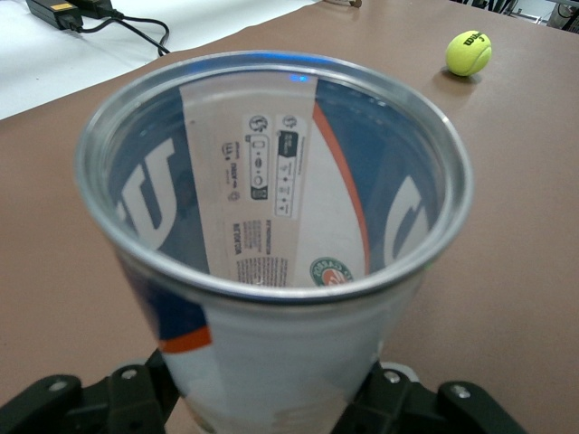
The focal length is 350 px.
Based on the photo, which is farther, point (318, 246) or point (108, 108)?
point (318, 246)

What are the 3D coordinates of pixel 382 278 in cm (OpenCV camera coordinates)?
(1.7, 1.1, 6.5)

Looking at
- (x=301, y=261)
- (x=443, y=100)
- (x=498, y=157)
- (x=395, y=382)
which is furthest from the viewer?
(x=443, y=100)

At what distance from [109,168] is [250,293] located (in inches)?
2.07

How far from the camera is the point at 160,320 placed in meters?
0.073

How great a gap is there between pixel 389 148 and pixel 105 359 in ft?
0.757

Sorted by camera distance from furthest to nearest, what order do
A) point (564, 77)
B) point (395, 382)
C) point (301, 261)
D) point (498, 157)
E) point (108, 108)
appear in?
point (564, 77)
point (498, 157)
point (301, 261)
point (395, 382)
point (108, 108)

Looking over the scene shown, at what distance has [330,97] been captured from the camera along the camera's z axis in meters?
0.115

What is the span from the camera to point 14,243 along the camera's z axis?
293 mm

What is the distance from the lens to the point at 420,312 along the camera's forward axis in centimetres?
27.8

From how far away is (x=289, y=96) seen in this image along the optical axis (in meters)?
0.118

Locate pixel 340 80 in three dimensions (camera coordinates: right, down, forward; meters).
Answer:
(0.015, -0.045, 0.111)

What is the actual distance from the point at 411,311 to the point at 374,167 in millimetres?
194

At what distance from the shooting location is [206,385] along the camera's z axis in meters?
0.090

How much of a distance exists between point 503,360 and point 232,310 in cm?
26.9

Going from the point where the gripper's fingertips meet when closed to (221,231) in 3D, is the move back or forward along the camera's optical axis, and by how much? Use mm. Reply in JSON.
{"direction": "back", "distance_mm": 24}

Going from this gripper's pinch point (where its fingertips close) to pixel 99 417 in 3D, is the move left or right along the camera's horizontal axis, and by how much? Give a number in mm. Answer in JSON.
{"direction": "left", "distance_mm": 47}

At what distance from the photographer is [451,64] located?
0.588 metres

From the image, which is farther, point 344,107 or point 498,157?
point 498,157

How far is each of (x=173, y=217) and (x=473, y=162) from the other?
0.410 m

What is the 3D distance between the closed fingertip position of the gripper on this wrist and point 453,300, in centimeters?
18.9

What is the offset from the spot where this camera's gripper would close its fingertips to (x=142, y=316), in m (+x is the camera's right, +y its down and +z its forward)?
(-0.101, 0.008, 0.094)

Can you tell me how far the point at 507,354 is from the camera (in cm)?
25.8

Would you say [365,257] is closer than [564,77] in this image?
Yes

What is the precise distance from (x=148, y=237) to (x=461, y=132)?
471mm

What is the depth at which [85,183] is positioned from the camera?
0.072 metres

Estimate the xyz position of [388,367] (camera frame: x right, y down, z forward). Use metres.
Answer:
(0.033, 0.051, 0.121)
